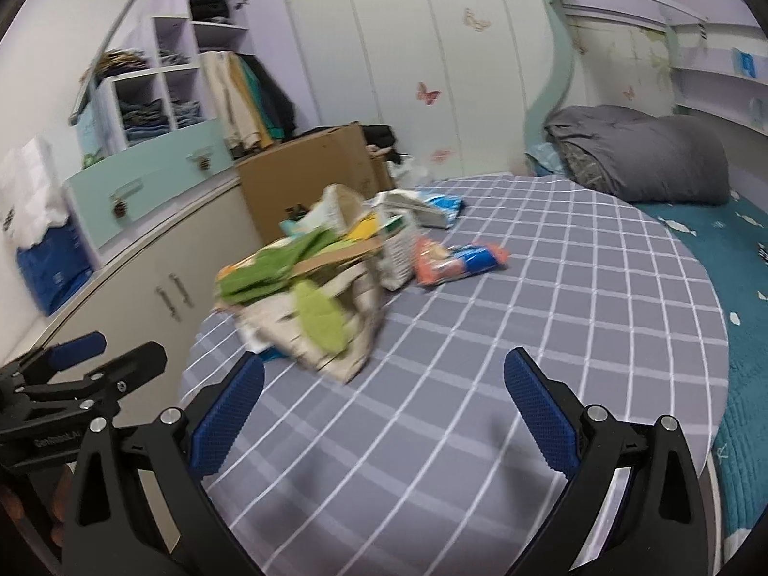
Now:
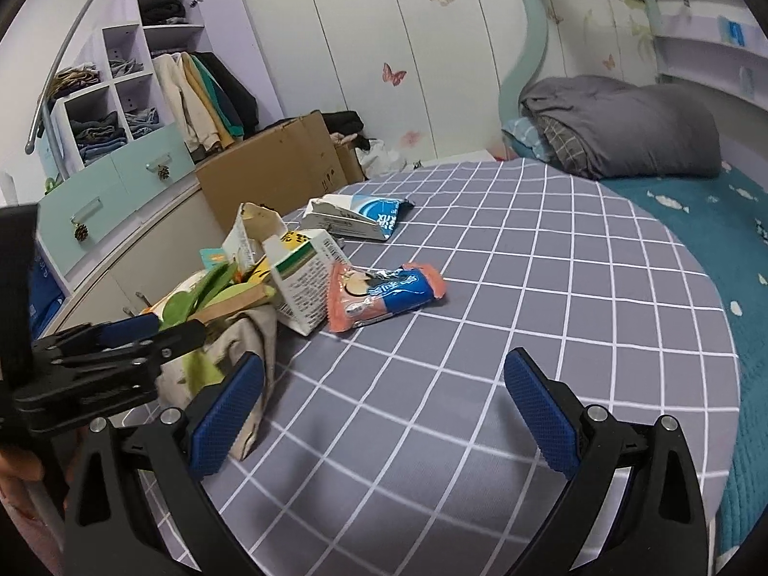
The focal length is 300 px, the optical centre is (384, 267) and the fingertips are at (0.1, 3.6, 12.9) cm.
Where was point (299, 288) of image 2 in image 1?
[396, 248]
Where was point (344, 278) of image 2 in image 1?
[425, 248]
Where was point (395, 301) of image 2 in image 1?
[473, 262]
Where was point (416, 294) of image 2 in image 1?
[487, 259]
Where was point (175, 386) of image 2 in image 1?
[276, 324]
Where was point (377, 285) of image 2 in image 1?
[457, 251]
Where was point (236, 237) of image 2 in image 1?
[322, 212]
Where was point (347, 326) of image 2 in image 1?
[434, 280]
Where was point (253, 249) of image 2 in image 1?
[342, 222]
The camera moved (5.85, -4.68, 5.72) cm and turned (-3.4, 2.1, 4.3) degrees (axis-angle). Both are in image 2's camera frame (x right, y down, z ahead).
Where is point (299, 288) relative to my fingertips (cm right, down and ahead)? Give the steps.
Match in image 1: (396, 248)
Lens distortion: small
With the camera's turn undone = (396, 248) rotated by (3.4, -2.1, -4.3) degrees = (383, 230)
Disparity in x = 383 - 299 = 84 px
Pixels from centre = 383 - 384 = -1 px
Depth = (focal length · move right - pixels from centre · move ahead) / disparity = (300 · 5.85 - (-1) · 5.72) / 84 = (1755 - (-5.72)) / 84 = 1760.72 / 84 = 21.0 cm
Right of the camera ≈ -6.2 cm
Down from the camera ≈ 1.5 cm
Offset = (right, down, depth) - fingertips = (-6.2, 1.5, 21.0) - (0.1, 3.6, 12.9) = (-6.3, -2.1, 8.1) cm
Between the fingers? no
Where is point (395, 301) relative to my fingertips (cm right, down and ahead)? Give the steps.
Match in image 1: (473, 262)
Lens distortion: small
With the camera's turn undone = (473, 262) rotated by (3.4, -2.1, -4.3) degrees = (460, 238)
Disparity in x = 460 - 395 = 65 px
Pixels from centre = 460 - 384 = 76 px
Depth = (focal length · move right - pixels from centre · move ahead) / disparity = (300 · 5.85 - 76 · 5.72) / 65 = (1755 - 434.72) / 65 = 1320.28 / 65 = 20.3 cm
Right of the camera = (x - centre x) · depth / focal length = (395 - 384) · 20.3 / 300 = 0.7 cm
Down from the camera = (y - centre y) · depth / focal length = (301 - 267) · 20.3 / 300 = 2.3 cm
Offset = (right, down, depth) - fingertips = (0.7, 2.3, 20.3) - (0.1, 3.6, 12.9) = (0.6, -1.3, 7.4) cm
Between the fingers? no
